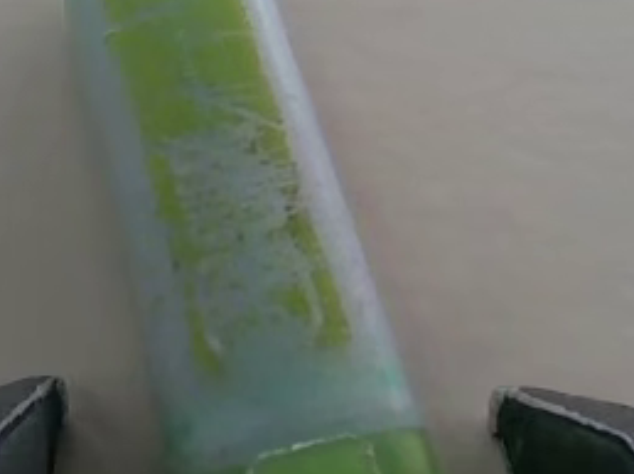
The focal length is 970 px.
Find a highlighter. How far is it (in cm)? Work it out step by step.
Location: (259, 384)
Edges: (158, 401), (389, 327)
Apparent size = √((389 - 158)² + (401 - 327)²) = 243 px
True size ≈ 2.4 cm
Distance from the camera = focal length × true size / apparent size = 970 × 2.4 / 243 = 9.6 cm
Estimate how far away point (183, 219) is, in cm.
9.9
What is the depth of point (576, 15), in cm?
12.7
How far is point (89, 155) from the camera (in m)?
0.12
